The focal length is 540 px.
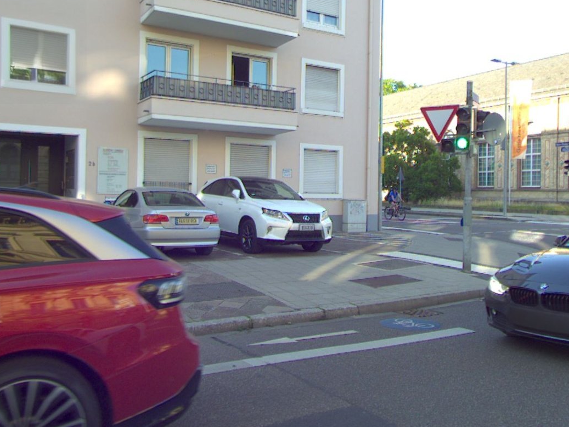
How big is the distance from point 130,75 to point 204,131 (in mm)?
2571

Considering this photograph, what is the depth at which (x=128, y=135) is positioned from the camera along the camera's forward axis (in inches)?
571

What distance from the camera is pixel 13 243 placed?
2621 millimetres

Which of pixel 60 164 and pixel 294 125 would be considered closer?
pixel 60 164

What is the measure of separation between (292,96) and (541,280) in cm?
1276

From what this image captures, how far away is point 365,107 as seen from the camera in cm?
1877

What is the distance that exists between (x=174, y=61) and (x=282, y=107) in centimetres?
454

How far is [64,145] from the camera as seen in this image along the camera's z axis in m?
15.1

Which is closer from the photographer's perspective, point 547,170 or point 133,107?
point 133,107

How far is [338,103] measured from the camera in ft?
59.9

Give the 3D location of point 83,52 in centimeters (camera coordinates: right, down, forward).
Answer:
(-524, -403, 1374)

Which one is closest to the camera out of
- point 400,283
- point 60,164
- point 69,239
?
point 69,239

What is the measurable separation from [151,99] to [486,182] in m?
45.6

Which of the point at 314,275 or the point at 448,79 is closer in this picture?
the point at 314,275

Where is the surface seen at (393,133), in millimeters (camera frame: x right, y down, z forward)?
(11050, -7796, 54862)

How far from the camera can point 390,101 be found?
69.8 meters

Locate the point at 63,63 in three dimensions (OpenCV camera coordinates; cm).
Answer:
(-566, -370, 1353)

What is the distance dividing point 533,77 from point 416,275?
157 feet

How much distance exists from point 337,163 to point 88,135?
817 centimetres

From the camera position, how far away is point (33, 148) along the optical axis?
49.2ft

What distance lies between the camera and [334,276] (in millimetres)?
9119

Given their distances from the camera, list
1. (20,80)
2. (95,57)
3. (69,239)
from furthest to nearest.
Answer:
1. (95,57)
2. (20,80)
3. (69,239)

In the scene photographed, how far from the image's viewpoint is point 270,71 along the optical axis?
55.0 feet
